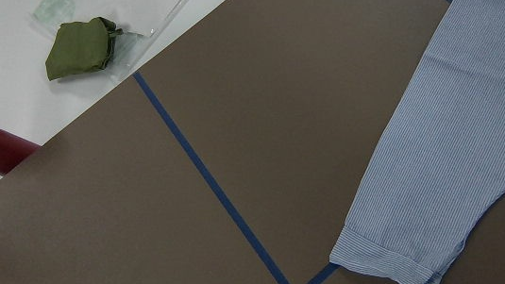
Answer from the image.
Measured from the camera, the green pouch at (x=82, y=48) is 79.0cm away.
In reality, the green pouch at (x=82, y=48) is 12.0cm wide.
